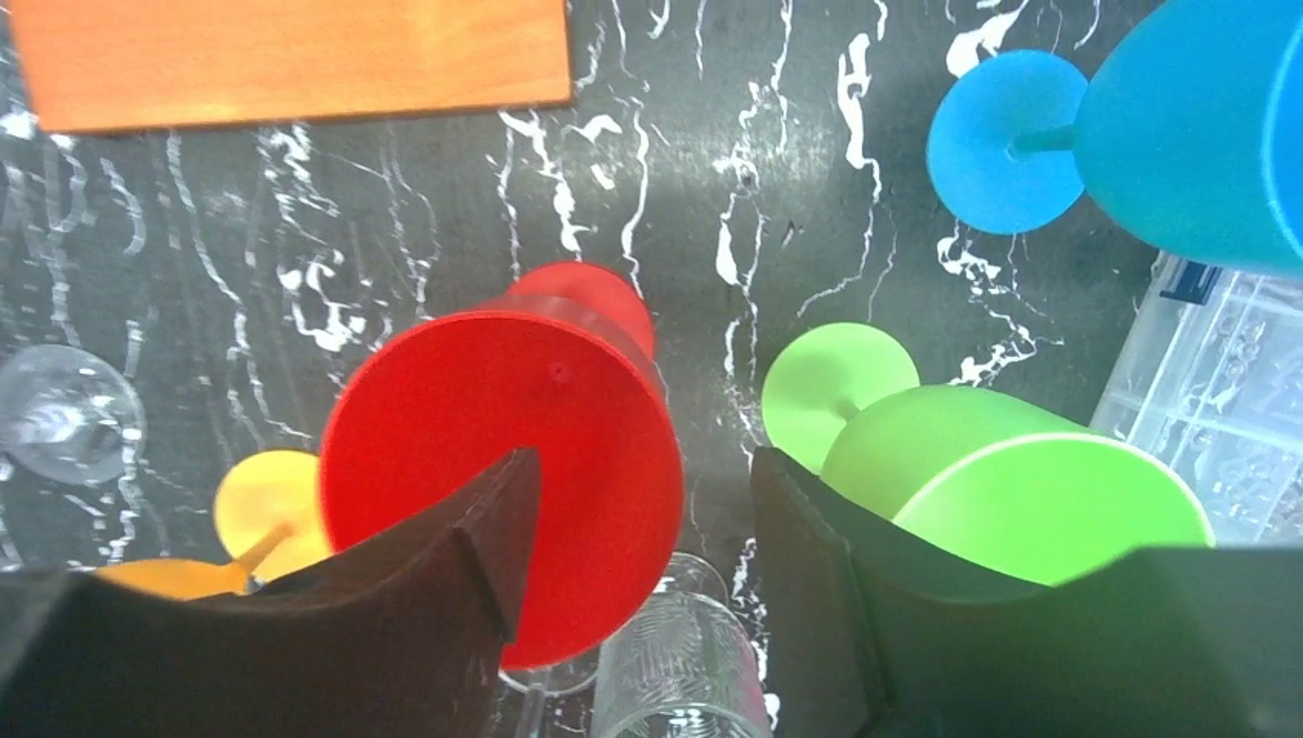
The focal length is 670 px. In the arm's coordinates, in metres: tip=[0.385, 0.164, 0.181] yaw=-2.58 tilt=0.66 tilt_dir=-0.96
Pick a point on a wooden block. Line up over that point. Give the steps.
Wooden block: at (132, 62)
Where the gripper would land: (643, 341)
Error right in the picture ≈ -0.197 m
Error up in the picture ≈ 0.113 m
Picture right, in the arm's axes = (cos(yaw), sin(yaw)) = (cos(-2.58), sin(-2.58)) = (-0.846, -0.533)
Picture up, in the arm's axes = (-sin(yaw), cos(yaw)) = (0.533, -0.846)
Move = error right × picture right + error up × picture up = -0.197 × (-0.846, -0.533) + 0.113 × (0.533, -0.846) = (0.227, 0.009) m
Target = tip + move = (0.385, 0.164) + (0.227, 0.009) = (0.612, 0.173) m
Length of the move = √(0.227² + 0.009²) = 0.227 m
Lined up before moving (within 0.02 m)? 0.227 ≥ 0.02, so no
